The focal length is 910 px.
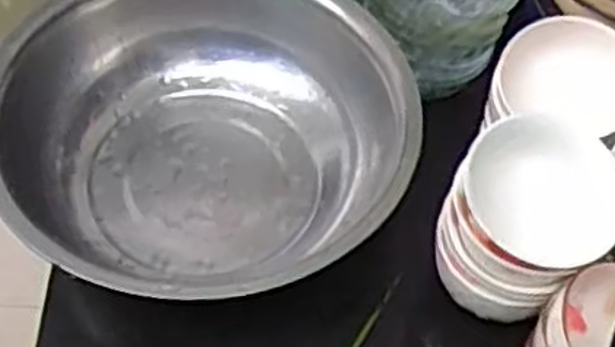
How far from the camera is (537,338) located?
2.069 ft

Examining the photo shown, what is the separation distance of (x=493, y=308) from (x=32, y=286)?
3.861ft

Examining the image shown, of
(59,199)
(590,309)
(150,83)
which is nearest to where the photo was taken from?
(590,309)

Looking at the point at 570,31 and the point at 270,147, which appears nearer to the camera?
the point at 570,31

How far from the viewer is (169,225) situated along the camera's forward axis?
770 millimetres

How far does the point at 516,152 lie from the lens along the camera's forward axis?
664 millimetres

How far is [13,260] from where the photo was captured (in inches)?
65.20

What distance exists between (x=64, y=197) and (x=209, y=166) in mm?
136

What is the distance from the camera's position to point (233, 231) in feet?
2.55

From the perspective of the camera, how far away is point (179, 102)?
0.84m

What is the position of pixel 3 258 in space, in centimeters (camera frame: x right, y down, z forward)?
(-56.0, 15.7, 165.5)

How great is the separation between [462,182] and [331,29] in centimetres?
18.8

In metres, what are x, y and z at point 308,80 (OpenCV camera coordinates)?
(0.000, -0.082, 0.806)

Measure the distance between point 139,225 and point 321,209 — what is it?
0.16m

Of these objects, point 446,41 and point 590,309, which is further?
point 446,41

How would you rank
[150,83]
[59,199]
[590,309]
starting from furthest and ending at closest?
[150,83]
[59,199]
[590,309]

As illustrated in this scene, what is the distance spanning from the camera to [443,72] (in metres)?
0.80

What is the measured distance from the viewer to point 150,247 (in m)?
0.76

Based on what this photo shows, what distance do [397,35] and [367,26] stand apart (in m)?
0.03

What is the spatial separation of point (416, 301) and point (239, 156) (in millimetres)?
199

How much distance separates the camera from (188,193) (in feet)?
2.57

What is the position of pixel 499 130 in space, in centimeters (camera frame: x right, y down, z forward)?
(13.6, -3.0, 65.3)
